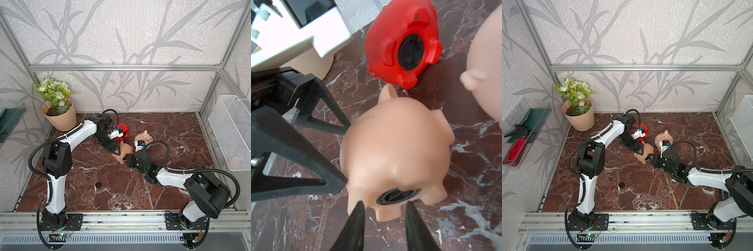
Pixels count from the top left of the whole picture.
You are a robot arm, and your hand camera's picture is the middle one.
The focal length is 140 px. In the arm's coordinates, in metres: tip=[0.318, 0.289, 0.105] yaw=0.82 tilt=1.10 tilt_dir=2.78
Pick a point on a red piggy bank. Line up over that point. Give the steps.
Red piggy bank: pixel (404, 43)
Where the gripper would land: (434, 209)
Gap right in the image: about 0.017 m, after correcting for the viewing angle (in raw pixels, the point is left of the landing spot)
Gap up in the image: about 0.180 m
Image right, in the arm's axes = (cos(yaw), sin(yaw)) = (cos(0.82), sin(0.82)) = (0.682, 0.731)
Image up, in the arm's axes = (-sin(yaw), cos(yaw)) = (-0.731, 0.682)
Move = gap right * image right + gap up * image up = 0.017 * (0.682, 0.731) + 0.180 * (-0.731, 0.682) = (-0.120, 0.135) m
New position = tip + move = (0.318, 0.289) + (-0.120, 0.135) = (0.198, 0.424) m
Distance to move = sqrt((-0.120)^2 + 0.135^2) = 0.181 m
Lined up to begin with (within 0.02 m)? 0.181 >= 0.02, so no
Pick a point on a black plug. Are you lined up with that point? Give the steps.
Black plug: pixel (399, 194)
Where the gripper would land: (434, 209)
Gap right in the image: about -0.005 m
Gap up in the image: about 0.010 m
Image right, in the arm's axes = (cos(yaw), sin(yaw)) = (cos(0.82), sin(0.82)) = (0.682, 0.731)
Image up, in the arm's axes = (-sin(yaw), cos(yaw)) = (-0.731, 0.682)
Move = gap right * image right + gap up * image up = -0.005 * (0.682, 0.731) + 0.010 * (-0.731, 0.682) = (-0.011, 0.003) m
New position = tip + move = (0.318, 0.289) + (-0.011, 0.003) = (0.307, 0.292) m
Distance to move = sqrt((-0.011)^2 + 0.003^2) = 0.011 m
Lined up (within 0.02 m)? 0.011 < 0.02, so yes
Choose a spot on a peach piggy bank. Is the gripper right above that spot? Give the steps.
Peach piggy bank: pixel (396, 141)
Where the gripper would land: (434, 209)
Gap right in the image: about 0.011 m, after correcting for the viewing angle (in raw pixels, the point is left of the landing spot)
Gap up in the image: about 0.043 m
Image right, in the arm's axes = (cos(yaw), sin(yaw)) = (cos(0.82), sin(0.82)) = (0.682, 0.731)
Image up, in the arm's axes = (-sin(yaw), cos(yaw)) = (-0.731, 0.682)
Move = gap right * image right + gap up * image up = 0.011 * (0.682, 0.731) + 0.043 * (-0.731, 0.682) = (-0.024, 0.037) m
New position = tip + move = (0.318, 0.289) + (-0.024, 0.037) = (0.294, 0.326) m
Distance to move = sqrt((-0.024)^2 + 0.037^2) = 0.044 m
Lined up (within 0.02 m)? 0.044 >= 0.02, so no
